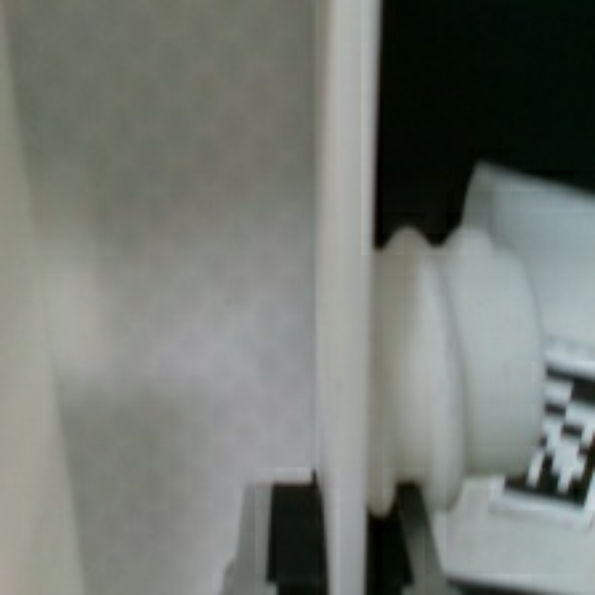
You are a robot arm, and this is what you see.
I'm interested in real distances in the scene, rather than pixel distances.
### How far is the point at (426, 147) located from the point at (556, 399)? Reply in plain English.
Straight line: 4.1 cm.

### The point at (556, 399) — depth? Reply in plain English.
Roughly 9.1 cm.

### Can you estimate how far the point at (551, 54) is from the point at (537, 49)? Reply in plain English.
Roughly 0.3 cm.

### Could you estimate how far the point at (537, 49) is from the camera? Reply in plain English.
I'd say 8.7 cm.

### the depth at the point at (551, 54)? Reply in plain English.
I'd estimate 8.7 cm.

### please estimate depth for the point at (444, 160)
Reply in plain English.
Roughly 9.1 cm from the viewpoint.

### Tell me how far into the scene the point at (471, 503) sits, measured from the camera. Reply in plain English.
Close to 9.5 cm.

